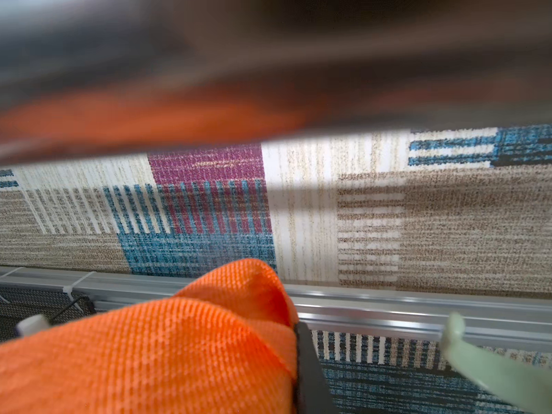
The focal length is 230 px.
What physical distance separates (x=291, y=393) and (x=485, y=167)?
0.25 m

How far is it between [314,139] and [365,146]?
0.05m

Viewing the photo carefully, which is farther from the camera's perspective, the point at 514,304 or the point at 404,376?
the point at 404,376

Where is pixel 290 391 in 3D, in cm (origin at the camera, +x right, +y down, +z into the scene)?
(0.4, 4.8, 6.5)

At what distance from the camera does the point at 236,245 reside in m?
0.29

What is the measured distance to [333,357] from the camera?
32.8 cm

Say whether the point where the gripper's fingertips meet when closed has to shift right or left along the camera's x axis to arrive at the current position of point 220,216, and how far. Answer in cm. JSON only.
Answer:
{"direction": "left", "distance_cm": 7.2}

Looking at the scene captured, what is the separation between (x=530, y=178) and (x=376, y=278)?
0.17m

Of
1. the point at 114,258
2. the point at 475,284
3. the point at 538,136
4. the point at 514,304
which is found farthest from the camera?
the point at 114,258

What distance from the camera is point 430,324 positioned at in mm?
216

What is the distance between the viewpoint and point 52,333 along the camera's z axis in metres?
0.07

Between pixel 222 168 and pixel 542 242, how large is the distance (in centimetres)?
33.7

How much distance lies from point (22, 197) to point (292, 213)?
0.36m

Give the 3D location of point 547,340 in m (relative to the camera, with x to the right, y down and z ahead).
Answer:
(0.245, 0.112, 0.194)

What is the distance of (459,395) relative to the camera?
0.994ft

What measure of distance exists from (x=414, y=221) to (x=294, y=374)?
0.22 m

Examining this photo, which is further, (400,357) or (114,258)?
(114,258)

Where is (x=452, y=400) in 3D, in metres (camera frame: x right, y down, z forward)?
(0.245, 0.249, 0.308)

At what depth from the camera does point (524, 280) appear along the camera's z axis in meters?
0.23

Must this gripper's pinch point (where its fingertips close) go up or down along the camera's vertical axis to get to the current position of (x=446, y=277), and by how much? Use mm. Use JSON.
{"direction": "down", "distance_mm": 24}

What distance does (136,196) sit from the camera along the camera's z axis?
29.5cm

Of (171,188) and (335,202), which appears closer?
(335,202)

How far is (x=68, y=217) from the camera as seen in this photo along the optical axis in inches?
13.04

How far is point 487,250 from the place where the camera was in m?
0.23

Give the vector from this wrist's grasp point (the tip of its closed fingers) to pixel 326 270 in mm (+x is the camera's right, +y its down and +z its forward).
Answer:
(55, 22, 185)

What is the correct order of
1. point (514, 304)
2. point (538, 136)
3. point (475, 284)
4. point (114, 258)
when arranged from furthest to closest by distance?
point (114, 258) → point (475, 284) → point (514, 304) → point (538, 136)

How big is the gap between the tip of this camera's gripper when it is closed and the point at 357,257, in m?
0.19
